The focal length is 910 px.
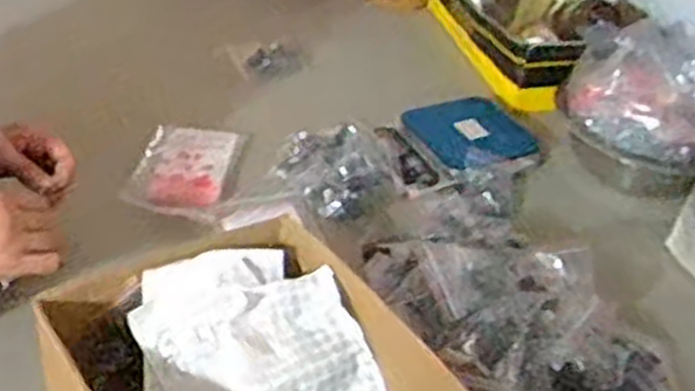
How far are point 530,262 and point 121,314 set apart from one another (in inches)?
17.46

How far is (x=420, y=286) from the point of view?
34.00 inches

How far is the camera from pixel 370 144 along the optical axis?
3.748 ft

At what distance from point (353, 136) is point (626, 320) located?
386 millimetres

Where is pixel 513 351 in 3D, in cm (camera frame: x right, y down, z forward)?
(15.1, 14.3, 84.0)

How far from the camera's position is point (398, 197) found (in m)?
1.118

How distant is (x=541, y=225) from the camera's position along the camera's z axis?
116.7cm

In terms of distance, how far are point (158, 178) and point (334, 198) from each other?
21.1 centimetres

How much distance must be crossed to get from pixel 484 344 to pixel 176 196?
1.370 feet

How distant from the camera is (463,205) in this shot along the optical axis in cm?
112.1

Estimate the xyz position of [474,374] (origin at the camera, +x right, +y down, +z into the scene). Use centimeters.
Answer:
(11.4, 16.1, 82.9)

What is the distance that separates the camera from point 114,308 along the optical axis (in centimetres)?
78.5

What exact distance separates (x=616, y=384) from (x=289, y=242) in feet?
1.110

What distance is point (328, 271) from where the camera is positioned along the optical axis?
32.22 inches

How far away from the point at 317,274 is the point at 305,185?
0.966ft

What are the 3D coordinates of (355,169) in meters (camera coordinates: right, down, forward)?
(0.009, -0.032, 1.113)

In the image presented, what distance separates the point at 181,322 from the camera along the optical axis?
775 mm

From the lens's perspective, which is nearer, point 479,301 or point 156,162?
point 479,301

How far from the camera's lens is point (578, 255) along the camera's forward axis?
3.183ft
